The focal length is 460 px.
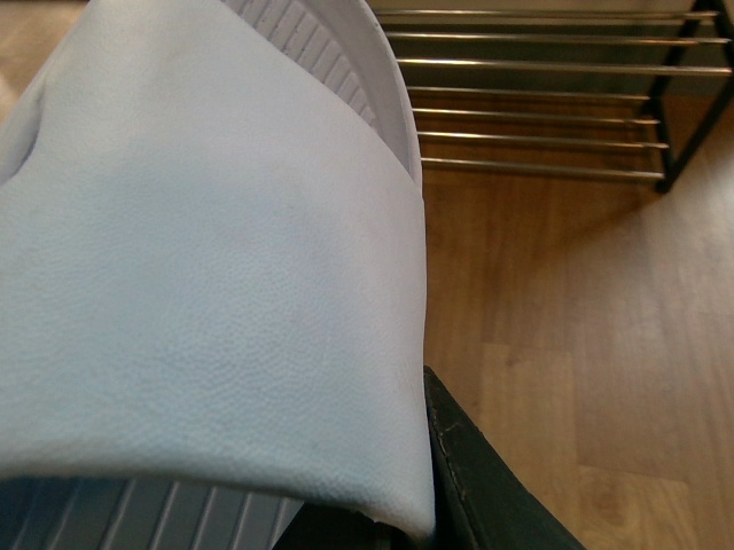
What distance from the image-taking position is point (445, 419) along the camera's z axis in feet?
0.240

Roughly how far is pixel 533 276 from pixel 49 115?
59.1 cm

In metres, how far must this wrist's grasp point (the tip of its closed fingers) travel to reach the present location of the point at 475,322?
0.490

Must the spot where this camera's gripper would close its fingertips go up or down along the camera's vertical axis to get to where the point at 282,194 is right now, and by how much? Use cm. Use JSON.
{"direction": "up", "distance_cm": 3.5}

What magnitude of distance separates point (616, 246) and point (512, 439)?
11.87 inches

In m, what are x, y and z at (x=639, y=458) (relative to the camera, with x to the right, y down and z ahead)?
(0.282, 0.185, 0.468)

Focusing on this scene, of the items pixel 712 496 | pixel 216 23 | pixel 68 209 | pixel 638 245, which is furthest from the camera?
pixel 638 245

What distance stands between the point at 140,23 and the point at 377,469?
0.081m

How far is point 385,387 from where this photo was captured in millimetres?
66

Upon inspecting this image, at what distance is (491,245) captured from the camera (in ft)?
2.066

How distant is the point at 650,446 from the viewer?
1.556 feet

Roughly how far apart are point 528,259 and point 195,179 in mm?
598

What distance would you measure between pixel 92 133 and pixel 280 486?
2.14 inches

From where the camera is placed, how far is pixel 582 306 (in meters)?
0.567

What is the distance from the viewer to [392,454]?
0.065 metres

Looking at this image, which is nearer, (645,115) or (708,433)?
(708,433)

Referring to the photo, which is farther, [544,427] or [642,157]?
[642,157]

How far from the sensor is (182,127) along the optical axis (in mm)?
66

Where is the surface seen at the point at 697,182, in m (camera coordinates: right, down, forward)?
(0.472, -0.140, 0.646)

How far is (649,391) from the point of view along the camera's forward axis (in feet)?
1.653

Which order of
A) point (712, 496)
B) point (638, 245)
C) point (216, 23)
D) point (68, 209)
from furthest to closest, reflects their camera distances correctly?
point (638, 245)
point (712, 496)
point (216, 23)
point (68, 209)

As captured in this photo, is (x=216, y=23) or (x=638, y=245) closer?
(x=216, y=23)

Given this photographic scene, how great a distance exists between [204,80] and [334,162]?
0.079 ft

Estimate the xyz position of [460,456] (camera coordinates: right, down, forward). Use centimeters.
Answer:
(1.4, 2.6, 6.8)

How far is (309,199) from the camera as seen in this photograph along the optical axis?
0.067 meters

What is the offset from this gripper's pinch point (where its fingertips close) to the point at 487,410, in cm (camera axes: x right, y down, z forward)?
(12.8, 12.4, 41.2)

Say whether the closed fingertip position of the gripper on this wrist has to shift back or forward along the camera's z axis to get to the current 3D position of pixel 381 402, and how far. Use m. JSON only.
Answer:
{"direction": "back", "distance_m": 0.036}
